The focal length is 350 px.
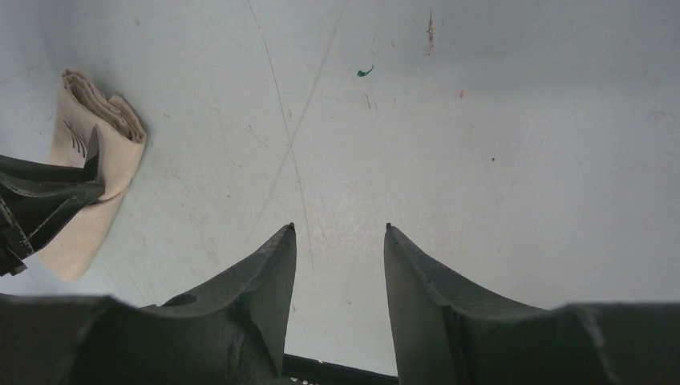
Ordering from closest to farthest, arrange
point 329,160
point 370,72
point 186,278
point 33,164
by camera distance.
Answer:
point 370,72
point 329,160
point 33,164
point 186,278

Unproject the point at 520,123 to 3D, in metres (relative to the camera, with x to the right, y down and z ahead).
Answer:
(0.103, -0.040, 0.200)

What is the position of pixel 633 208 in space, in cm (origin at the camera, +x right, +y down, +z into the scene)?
(16.2, 0.9, 19.1)

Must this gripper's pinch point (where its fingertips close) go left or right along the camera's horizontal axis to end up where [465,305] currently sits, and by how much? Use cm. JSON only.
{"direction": "right", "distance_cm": 2.7}

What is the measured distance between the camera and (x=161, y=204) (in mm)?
346

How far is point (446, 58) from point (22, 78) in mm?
439

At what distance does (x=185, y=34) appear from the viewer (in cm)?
27.0

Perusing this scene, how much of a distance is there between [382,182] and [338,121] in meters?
0.05

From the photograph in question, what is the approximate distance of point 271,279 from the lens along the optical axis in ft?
0.31

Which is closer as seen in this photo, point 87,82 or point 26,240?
point 26,240

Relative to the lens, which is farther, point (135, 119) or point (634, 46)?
point (135, 119)

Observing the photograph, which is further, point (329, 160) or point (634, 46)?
point (329, 160)

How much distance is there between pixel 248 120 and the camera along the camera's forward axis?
273 millimetres

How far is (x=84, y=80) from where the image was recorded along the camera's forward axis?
0.989 ft

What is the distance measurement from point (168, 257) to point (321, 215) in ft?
0.66

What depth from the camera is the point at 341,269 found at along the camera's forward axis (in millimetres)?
284

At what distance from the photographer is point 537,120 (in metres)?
0.20

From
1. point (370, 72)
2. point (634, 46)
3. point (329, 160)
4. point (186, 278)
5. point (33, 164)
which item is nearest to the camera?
point (634, 46)

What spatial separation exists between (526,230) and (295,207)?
168 mm

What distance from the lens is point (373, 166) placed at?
0.801ft

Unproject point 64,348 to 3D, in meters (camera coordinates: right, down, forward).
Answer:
(-0.025, 0.014, 0.030)

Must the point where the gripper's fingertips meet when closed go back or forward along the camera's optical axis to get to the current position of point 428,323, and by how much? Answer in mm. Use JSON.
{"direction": "back", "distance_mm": 76}

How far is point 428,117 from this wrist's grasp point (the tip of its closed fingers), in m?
0.11

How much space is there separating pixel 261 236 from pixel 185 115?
12.3 cm

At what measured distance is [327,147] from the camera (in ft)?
0.83

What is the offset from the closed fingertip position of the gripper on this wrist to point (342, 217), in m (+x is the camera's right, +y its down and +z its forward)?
(0.001, 0.003, 0.119)

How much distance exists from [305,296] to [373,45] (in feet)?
0.70
